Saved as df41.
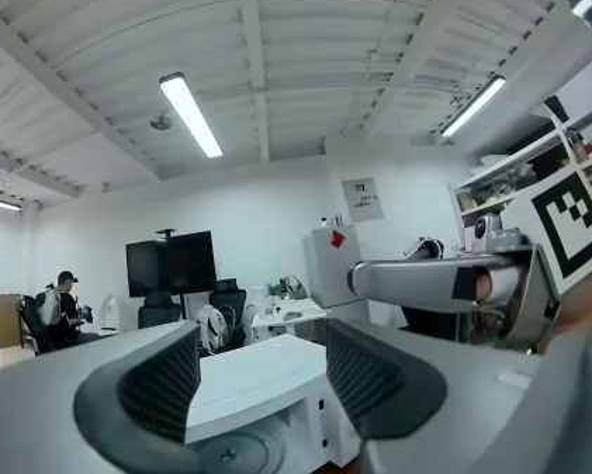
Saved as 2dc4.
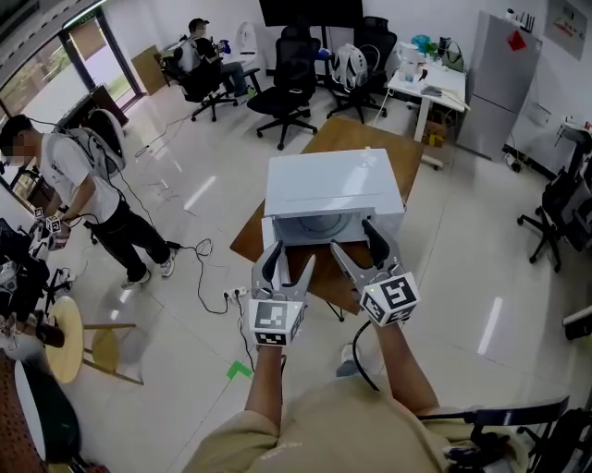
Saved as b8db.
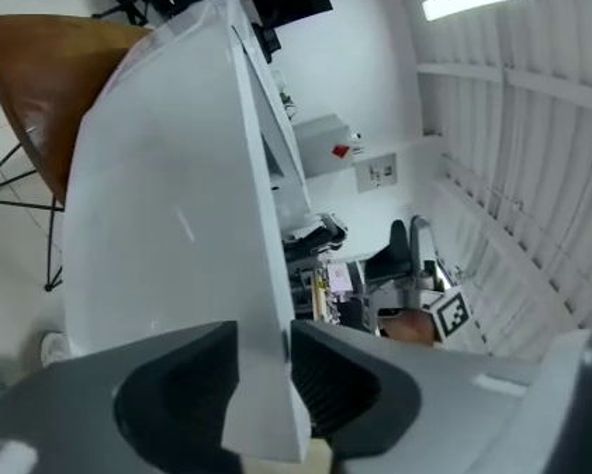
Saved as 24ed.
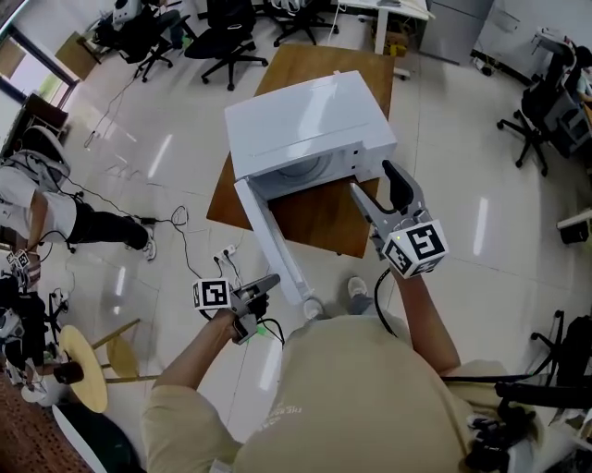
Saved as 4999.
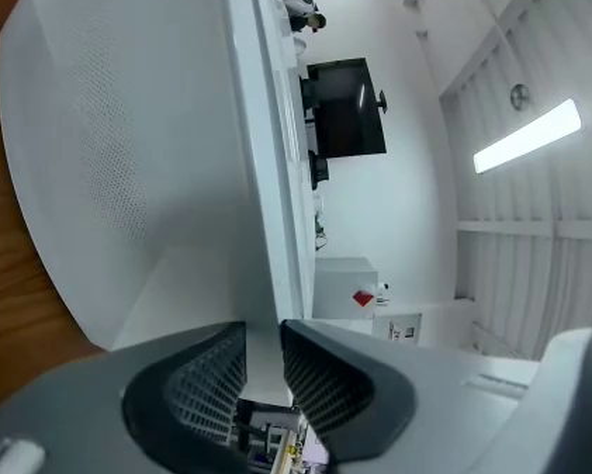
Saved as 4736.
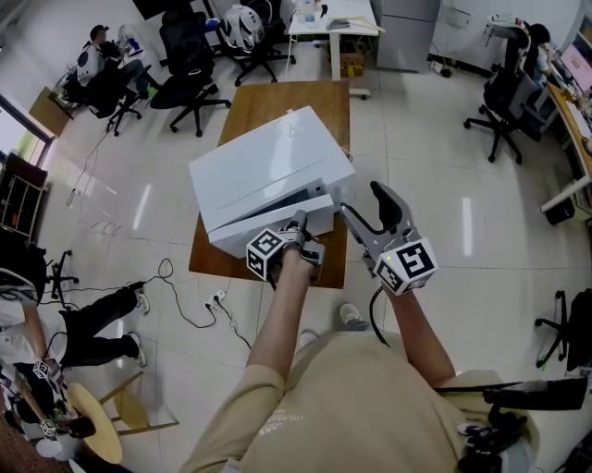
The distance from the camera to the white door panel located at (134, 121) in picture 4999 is 75 mm.
